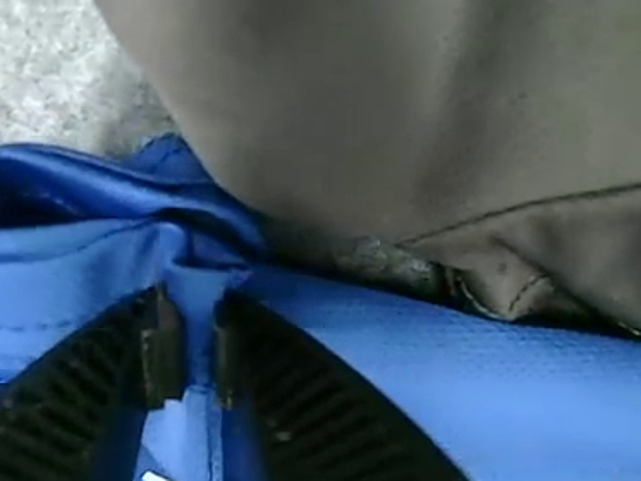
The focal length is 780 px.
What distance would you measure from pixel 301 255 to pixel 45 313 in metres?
0.047

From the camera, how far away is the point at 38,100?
0.125 meters

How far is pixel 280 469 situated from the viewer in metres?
0.092

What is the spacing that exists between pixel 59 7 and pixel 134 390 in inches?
2.33

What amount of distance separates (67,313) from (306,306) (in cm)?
4.0

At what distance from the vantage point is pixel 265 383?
0.351ft

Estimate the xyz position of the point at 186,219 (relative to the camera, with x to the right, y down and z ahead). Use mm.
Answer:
(-22, -3, 127)

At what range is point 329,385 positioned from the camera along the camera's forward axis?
10.6cm

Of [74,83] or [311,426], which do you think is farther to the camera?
[74,83]

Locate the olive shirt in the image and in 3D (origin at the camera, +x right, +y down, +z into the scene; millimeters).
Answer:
[415, 2], at (12, -30, 97)

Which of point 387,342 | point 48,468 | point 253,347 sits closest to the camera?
point 48,468

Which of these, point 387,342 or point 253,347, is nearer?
point 253,347

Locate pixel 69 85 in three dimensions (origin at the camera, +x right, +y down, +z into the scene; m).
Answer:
(-0.041, -0.026, 0.124)

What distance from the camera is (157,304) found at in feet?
0.406

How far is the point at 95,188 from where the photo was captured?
12.1cm

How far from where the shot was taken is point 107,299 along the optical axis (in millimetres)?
127

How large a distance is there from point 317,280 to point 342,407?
0.039 meters

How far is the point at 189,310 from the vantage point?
128 millimetres
